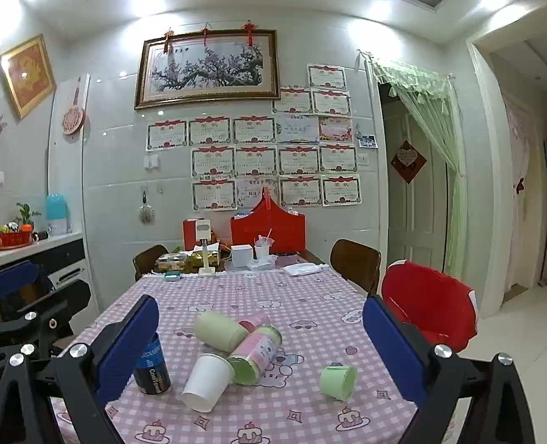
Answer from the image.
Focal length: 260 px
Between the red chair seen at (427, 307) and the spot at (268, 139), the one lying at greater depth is the spot at (268, 139).
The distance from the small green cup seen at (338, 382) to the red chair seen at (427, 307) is 53 centimetres.
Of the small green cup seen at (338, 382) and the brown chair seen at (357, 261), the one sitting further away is the brown chair.
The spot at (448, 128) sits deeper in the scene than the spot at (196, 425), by 145 centimetres.
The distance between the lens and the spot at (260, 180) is 160 centimetres.
